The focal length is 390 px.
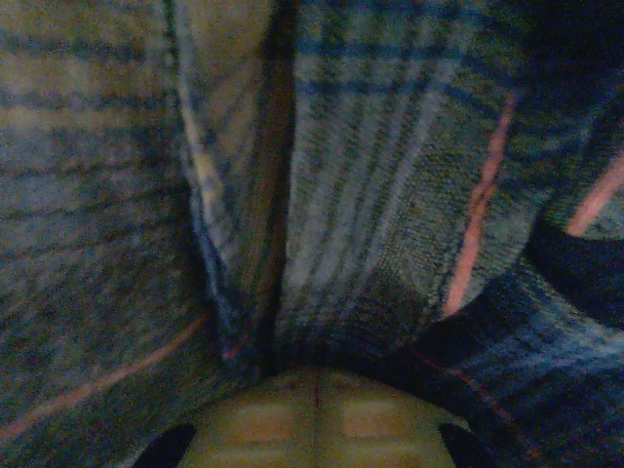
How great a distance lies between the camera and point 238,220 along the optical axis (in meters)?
0.08

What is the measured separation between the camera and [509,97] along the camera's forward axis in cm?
6.4

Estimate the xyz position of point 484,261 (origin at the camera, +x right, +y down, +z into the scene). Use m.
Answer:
(0.033, 0.005, 0.074)

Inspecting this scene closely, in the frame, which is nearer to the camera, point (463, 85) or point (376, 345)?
point (463, 85)

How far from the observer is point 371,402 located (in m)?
0.07

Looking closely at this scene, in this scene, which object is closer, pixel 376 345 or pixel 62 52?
pixel 62 52

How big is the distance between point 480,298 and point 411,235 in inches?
0.80

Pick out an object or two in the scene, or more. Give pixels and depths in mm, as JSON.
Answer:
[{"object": "plaid shirt", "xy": [389, 196], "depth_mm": 74}]

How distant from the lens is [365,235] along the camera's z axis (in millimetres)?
77

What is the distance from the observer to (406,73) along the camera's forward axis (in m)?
0.06

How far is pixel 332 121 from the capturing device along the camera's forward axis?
66mm

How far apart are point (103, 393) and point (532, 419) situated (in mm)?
92

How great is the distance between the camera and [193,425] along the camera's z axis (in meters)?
0.06

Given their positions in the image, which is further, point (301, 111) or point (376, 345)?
point (376, 345)

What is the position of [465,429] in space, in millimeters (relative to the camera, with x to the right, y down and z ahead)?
(25, 31, 62)

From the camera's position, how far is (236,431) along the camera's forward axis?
0.206ft

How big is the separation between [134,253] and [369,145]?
4.7 centimetres
